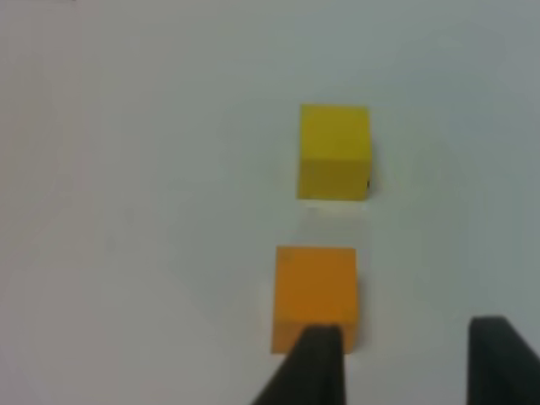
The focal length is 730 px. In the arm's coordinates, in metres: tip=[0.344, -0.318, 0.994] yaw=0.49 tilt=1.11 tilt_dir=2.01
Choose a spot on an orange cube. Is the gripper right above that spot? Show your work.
Orange cube: at (314, 296)
Spot straight below the gripper: below the picture
Gap right in the picture: about -0.004 m
Gap up in the picture: about 0.130 m
Picture right, in the arm's axes = (cos(yaw), sin(yaw)) = (cos(0.49), sin(0.49)) = (0.882, 0.471)
Picture up, in the arm's axes = (-sin(yaw), cos(yaw)) = (-0.471, 0.882)
Move = gap right * picture right + gap up * picture up = -0.004 * (0.882, 0.471) + 0.130 * (-0.471, 0.882) = (-0.065, 0.113) m
Goal = tip + move = (0.344, -0.318) + (-0.065, 0.113) = (0.279, -0.205) m
Length of the move = sqrt((-0.065)^2 + 0.113^2) = 0.130 m
Lined up (within 0.02 m)? 0.130 >= 0.02, so no
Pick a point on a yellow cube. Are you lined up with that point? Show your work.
Yellow cube: at (334, 151)
Spot straight below the gripper: below the picture
Gap right in the picture: about 0.003 m
Gap up in the picture: about 0.218 m
Picture right, in the arm's axes = (cos(yaw), sin(yaw)) = (cos(0.49), sin(0.49)) = (0.882, 0.471)
Picture up, in the arm's axes = (-sin(yaw), cos(yaw)) = (-0.471, 0.882)
Move = gap right * picture right + gap up * picture up = 0.003 * (0.882, 0.471) + 0.218 * (-0.471, 0.882) = (-0.100, 0.194) m
Goal = tip + move = (0.344, -0.318) + (-0.100, 0.194) = (0.244, -0.124) m
Length of the move = sqrt((-0.100)^2 + 0.194^2) = 0.218 m
Lined up (within 0.02 m)? 0.218 >= 0.02, so no
